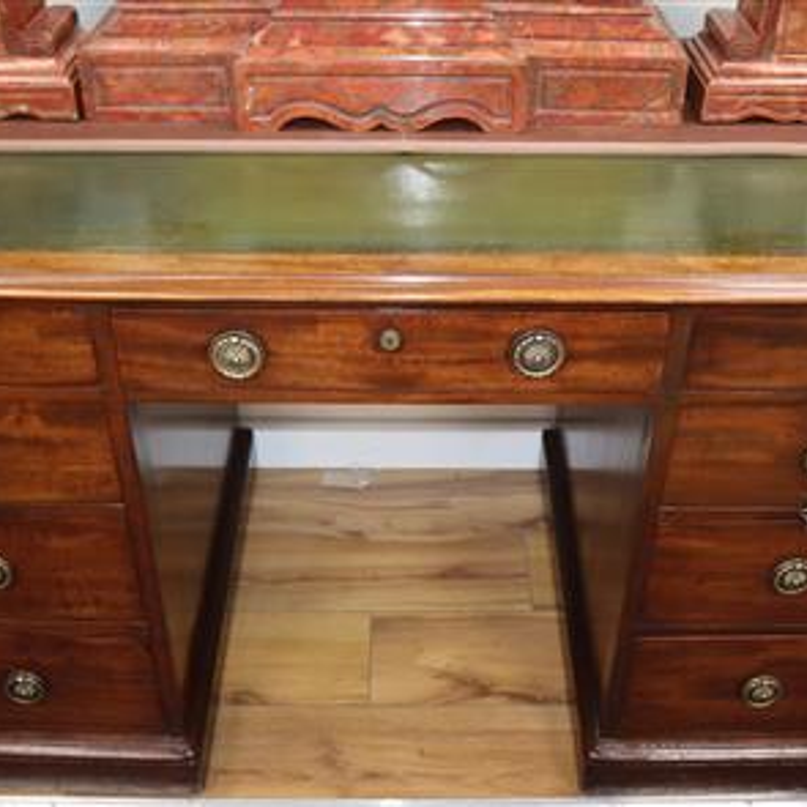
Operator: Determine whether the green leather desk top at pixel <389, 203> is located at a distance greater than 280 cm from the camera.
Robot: No
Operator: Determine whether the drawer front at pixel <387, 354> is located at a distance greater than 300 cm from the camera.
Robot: No
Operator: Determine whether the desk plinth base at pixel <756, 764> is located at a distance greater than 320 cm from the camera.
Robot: No
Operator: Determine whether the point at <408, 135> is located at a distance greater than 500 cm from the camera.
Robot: No
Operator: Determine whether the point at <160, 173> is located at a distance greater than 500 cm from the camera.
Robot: No
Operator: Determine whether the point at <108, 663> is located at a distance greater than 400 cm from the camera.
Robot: No
